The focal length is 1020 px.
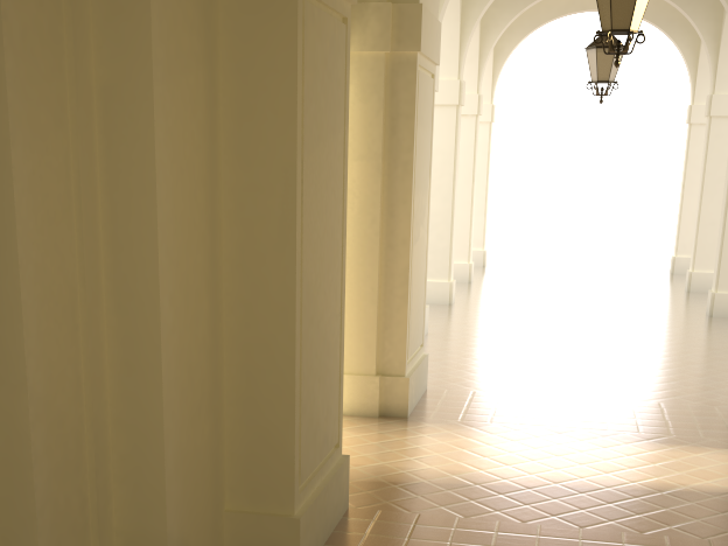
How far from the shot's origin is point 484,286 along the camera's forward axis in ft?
74.5

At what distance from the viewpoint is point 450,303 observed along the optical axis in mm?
19610

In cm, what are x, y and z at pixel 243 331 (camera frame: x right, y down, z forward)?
(-73, 35, 618)

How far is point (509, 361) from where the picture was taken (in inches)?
549

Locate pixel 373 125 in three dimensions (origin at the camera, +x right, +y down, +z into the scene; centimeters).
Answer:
(9, -140, 1036)

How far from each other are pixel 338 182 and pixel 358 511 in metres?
2.44

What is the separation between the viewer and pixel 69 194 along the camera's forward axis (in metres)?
4.97

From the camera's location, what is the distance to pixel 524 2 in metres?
22.6

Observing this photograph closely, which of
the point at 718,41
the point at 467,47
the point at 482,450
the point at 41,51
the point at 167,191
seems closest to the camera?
the point at 41,51

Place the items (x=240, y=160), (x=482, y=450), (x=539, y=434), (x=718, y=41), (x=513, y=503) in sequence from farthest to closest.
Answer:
1. (x=718, y=41)
2. (x=539, y=434)
3. (x=482, y=450)
4. (x=513, y=503)
5. (x=240, y=160)

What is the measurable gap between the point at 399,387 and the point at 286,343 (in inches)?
182

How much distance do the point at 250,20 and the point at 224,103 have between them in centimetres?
46

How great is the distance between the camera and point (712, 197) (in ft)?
72.9

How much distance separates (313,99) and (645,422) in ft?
19.5

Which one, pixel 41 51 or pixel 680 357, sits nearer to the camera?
pixel 41 51

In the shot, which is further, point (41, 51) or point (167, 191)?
point (167, 191)

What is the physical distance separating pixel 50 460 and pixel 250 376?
5.48ft

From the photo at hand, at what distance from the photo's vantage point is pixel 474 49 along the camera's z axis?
74.7ft

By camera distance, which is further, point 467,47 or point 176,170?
point 467,47

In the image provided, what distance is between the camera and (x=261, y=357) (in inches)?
243

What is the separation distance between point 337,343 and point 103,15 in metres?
2.96

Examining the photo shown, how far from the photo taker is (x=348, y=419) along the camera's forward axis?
34.4 ft

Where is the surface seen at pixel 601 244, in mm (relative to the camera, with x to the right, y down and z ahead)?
(8058, -894, 35813)
